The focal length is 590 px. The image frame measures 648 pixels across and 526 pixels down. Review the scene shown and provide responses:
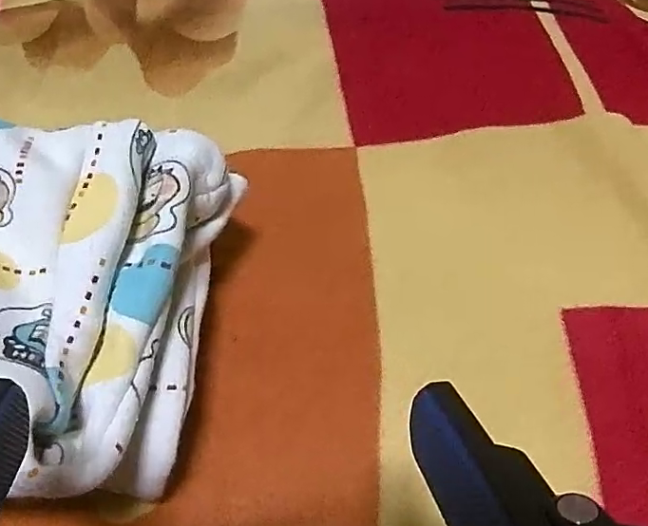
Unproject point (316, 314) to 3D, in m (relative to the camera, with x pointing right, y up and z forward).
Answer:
(-0.003, -0.021, 0.237)

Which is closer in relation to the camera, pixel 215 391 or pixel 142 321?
pixel 142 321

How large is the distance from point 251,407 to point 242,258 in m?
0.074

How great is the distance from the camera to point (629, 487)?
0.183 metres

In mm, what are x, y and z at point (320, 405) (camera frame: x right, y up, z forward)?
(0, -52, 209)

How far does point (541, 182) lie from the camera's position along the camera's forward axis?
0.270 m

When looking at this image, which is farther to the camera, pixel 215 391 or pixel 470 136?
pixel 470 136

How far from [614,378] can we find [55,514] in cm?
21.6

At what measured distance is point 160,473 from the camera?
0.166m

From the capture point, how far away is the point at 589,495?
182mm

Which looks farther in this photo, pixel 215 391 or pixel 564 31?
pixel 564 31

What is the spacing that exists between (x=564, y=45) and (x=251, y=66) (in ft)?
0.592

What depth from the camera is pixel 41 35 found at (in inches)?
12.29

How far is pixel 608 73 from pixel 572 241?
0.111m

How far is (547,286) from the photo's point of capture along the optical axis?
0.243 meters

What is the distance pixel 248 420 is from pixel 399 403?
0.182 feet

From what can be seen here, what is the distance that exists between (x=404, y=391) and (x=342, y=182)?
0.373 ft

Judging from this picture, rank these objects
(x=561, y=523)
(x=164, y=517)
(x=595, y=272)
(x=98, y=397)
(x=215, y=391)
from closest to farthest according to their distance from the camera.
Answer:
(x=561, y=523), (x=98, y=397), (x=164, y=517), (x=215, y=391), (x=595, y=272)

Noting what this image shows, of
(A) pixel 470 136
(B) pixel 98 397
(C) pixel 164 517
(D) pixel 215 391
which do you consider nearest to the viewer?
(B) pixel 98 397

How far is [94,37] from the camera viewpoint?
31.2cm

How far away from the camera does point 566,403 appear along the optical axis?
208 mm

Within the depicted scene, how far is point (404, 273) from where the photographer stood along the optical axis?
0.250 metres

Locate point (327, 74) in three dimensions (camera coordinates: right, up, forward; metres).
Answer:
(0.004, 0.101, 0.305)
